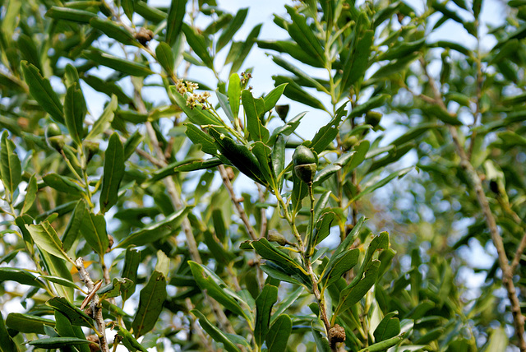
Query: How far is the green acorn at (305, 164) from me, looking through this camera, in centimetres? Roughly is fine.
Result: I'd estimate 40 centimetres.
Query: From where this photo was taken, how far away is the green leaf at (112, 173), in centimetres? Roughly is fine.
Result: It's 50 centimetres away.
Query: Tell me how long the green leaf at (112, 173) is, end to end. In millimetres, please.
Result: Estimated 55 millimetres.
